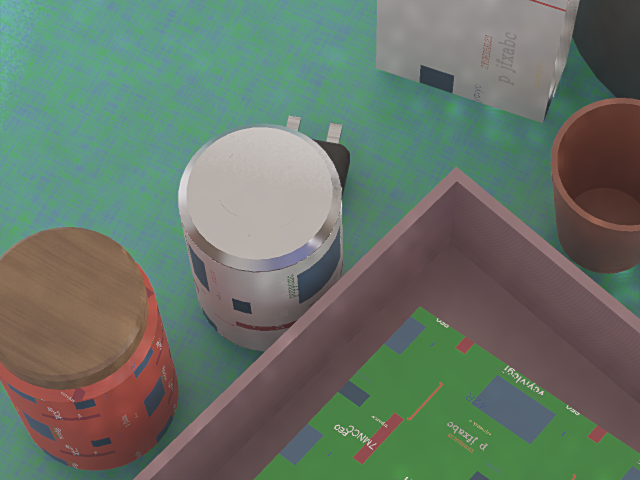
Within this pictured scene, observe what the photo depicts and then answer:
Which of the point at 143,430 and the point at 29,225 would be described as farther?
the point at 29,225

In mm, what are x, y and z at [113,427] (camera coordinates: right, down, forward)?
(-94, 85, 816)

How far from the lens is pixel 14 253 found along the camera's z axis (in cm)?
78.1

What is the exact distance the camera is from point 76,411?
30.93 inches

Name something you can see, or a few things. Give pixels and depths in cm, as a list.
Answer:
- can (261, 230): 80.2 cm

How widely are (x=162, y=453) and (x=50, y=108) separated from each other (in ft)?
0.783

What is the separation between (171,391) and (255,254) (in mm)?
97

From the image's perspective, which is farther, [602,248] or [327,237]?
[602,248]

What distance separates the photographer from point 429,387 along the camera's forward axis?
0.813 m

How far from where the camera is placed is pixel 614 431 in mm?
872

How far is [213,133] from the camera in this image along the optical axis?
94.6cm

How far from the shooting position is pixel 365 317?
886 millimetres

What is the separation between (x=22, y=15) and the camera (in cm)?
97.8

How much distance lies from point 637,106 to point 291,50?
0.656ft

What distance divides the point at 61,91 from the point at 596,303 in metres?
0.314

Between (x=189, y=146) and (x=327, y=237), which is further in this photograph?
(x=189, y=146)

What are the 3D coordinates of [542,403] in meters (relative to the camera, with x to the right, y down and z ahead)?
(0.100, 0.073, 0.806)

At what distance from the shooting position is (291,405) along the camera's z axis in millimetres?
881
